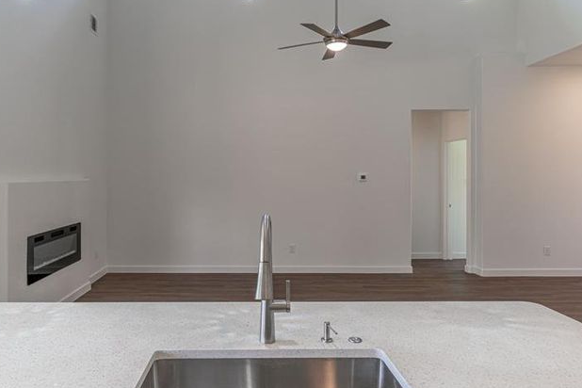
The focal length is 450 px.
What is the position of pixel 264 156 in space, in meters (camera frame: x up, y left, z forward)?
(0.50, 0.36, 5.95)

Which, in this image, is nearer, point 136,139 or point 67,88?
point 67,88

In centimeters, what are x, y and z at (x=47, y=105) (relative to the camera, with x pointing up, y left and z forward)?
(82, 227, 403)

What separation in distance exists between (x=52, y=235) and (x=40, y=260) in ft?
1.00

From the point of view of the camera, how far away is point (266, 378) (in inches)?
49.7

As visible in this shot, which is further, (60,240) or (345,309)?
(60,240)

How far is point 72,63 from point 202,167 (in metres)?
2.02

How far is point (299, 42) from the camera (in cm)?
589

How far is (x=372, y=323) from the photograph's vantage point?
1.49 m

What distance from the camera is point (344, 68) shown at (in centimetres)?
595

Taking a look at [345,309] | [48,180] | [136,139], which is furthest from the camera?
[136,139]

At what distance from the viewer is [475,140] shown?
20.1 feet

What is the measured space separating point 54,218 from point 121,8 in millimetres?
3176

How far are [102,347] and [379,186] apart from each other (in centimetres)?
515

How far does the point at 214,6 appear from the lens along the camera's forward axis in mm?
5802

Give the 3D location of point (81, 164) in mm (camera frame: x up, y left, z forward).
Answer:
(332, 2347, 4902)

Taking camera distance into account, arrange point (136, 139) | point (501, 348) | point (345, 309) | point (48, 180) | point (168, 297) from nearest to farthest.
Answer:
point (501, 348), point (345, 309), point (48, 180), point (168, 297), point (136, 139)

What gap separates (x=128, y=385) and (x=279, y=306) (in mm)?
447

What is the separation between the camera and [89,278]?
16.8 feet

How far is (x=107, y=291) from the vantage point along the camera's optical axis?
4.98 m

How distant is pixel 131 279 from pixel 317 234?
8.00 feet

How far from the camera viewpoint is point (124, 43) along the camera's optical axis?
18.9 ft

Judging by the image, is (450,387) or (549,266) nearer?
(450,387)
